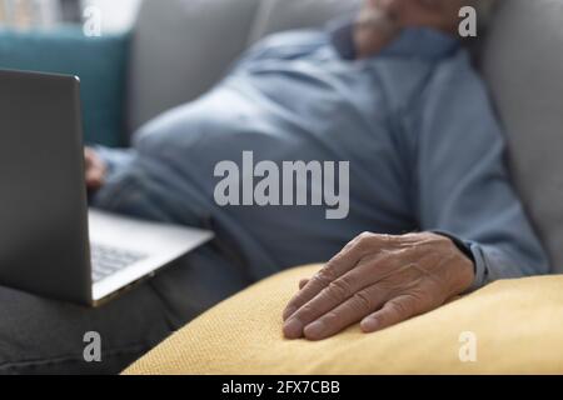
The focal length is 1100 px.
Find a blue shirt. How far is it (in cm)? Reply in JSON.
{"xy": [337, 120], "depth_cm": 186.3}
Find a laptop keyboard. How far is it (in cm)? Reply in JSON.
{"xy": [111, 260], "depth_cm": 166.3}
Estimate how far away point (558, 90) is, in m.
1.66
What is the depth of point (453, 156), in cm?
175.5
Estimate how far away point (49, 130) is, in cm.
139.6
